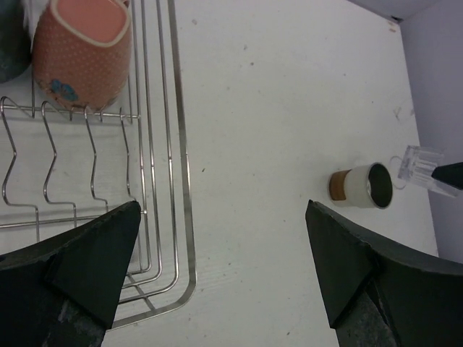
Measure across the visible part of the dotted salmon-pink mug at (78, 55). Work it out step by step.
Physical size ≈ 8.1 cm
Endpoints: (32, 55), (129, 55)
Size in the image = 129 − 32 = 97 px
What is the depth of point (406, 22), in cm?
79.8
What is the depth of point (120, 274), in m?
0.122
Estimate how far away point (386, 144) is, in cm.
64.6
